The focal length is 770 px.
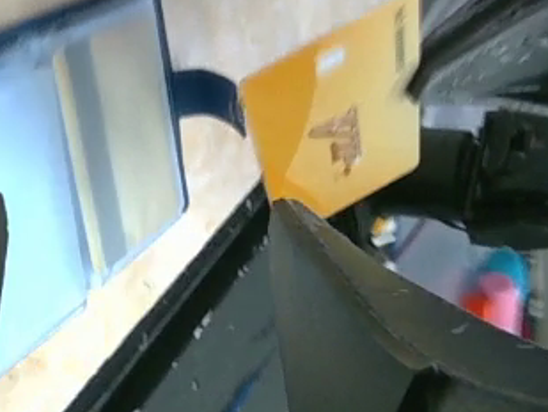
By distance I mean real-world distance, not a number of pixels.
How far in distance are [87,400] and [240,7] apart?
0.19m

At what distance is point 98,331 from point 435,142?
0.941ft

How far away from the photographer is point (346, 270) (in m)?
0.11

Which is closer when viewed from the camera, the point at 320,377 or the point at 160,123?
the point at 320,377

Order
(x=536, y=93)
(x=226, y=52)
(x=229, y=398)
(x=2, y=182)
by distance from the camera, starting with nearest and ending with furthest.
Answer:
(x=2, y=182) → (x=536, y=93) → (x=226, y=52) → (x=229, y=398)

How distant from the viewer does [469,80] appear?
236 mm

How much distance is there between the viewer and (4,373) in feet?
0.79

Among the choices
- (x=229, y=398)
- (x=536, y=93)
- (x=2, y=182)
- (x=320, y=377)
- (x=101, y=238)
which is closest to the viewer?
(x=320, y=377)

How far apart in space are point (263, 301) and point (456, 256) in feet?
1.42

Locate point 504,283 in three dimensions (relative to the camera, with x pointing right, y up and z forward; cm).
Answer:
(24.3, -8.0, 90.3)

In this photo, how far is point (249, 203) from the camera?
1.360ft

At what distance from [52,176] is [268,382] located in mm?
235

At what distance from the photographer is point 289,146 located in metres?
0.22

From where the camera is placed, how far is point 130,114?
28.1 cm

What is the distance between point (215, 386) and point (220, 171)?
10.8cm

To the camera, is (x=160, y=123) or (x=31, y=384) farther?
(x=160, y=123)

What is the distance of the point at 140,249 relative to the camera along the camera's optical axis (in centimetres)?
30.0

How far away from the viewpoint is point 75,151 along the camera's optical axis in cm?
25.5

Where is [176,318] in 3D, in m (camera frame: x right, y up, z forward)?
(-0.046, -0.052, 0.361)

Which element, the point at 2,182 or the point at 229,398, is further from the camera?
the point at 229,398

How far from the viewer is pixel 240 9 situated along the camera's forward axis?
37.0 centimetres

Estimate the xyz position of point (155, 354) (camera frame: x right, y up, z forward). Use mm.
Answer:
(-54, -66, 349)

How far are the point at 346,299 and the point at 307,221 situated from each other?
1.33 inches
